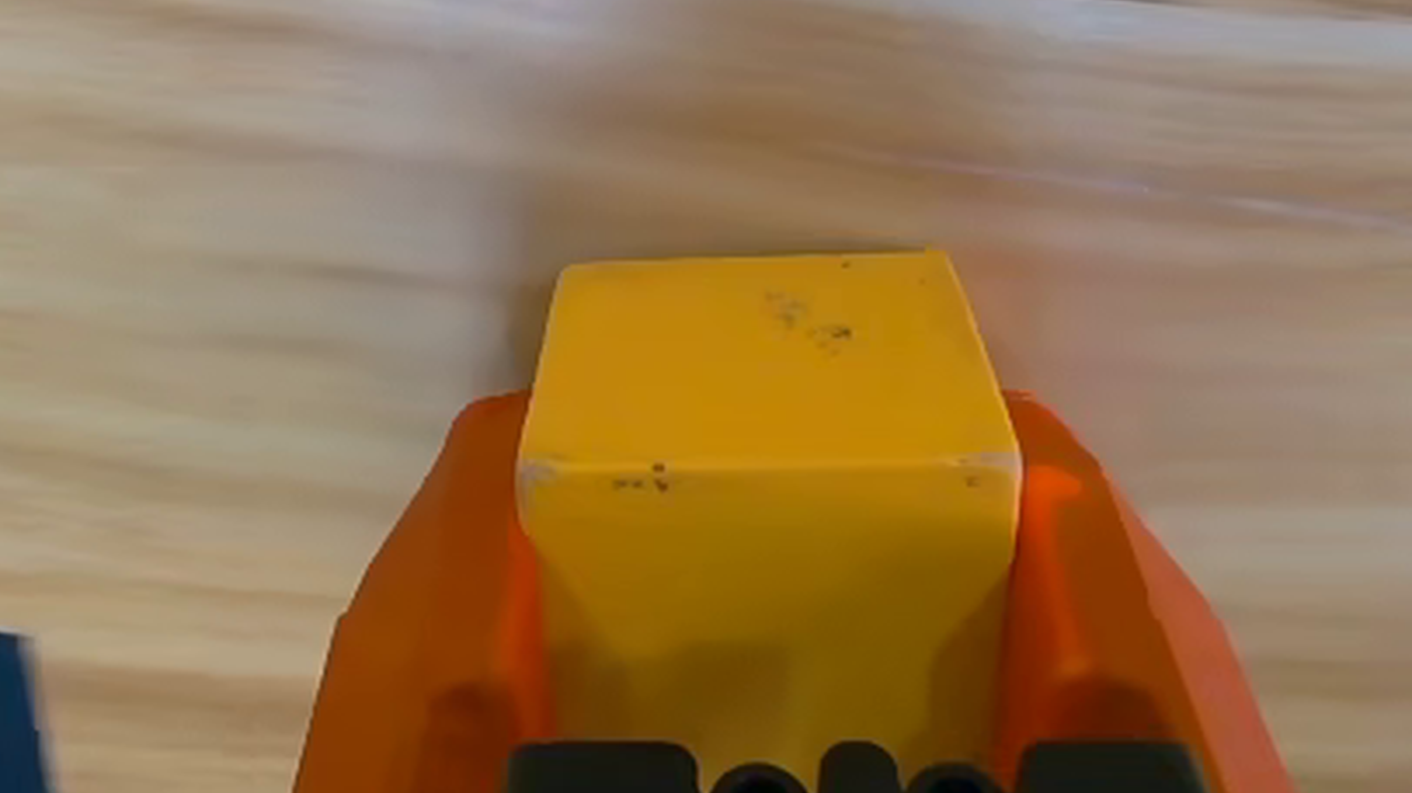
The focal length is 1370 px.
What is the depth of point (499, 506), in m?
0.118
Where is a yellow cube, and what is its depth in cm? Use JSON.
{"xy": [766, 460], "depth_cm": 11.1}
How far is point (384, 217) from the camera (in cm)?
14.1
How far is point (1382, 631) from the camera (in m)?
0.162
